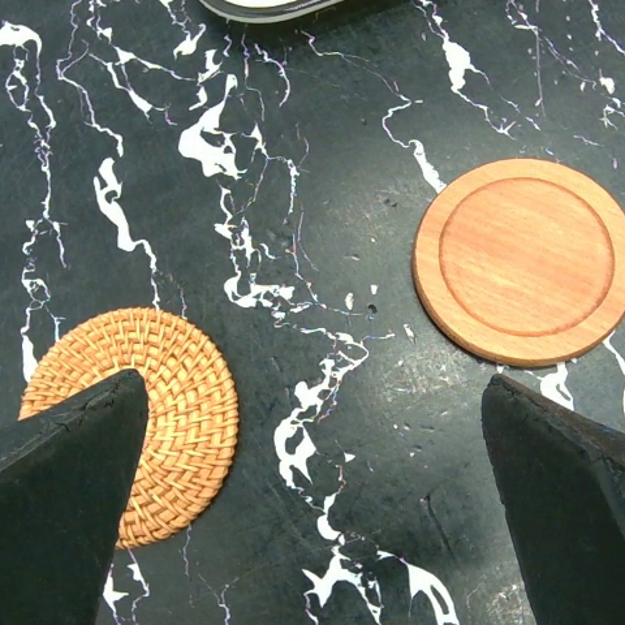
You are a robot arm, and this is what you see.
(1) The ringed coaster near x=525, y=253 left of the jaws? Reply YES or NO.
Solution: NO.
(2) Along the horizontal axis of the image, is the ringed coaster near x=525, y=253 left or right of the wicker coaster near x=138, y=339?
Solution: Right.
